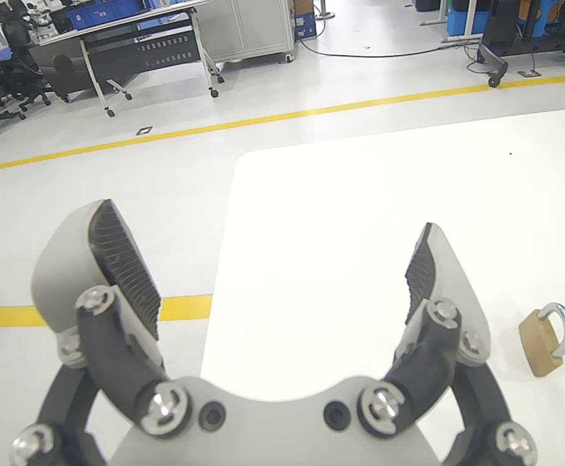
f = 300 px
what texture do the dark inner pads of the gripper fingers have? They're ribbed, with rows of fine ridges across them.
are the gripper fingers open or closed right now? Open, spread wide apart
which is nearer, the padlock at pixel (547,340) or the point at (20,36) the padlock at pixel (547,340)
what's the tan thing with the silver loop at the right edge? It's a padlock with a metal shackle.
